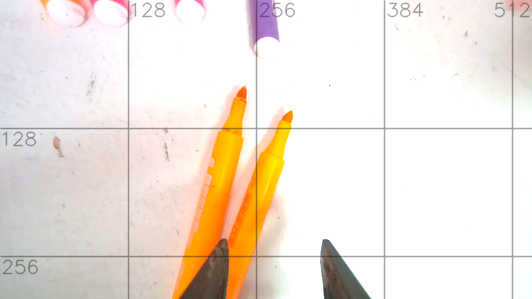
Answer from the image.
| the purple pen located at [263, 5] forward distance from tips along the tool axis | 78mm |
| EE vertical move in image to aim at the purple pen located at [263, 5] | up |
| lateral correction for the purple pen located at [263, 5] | 6mm to the left |
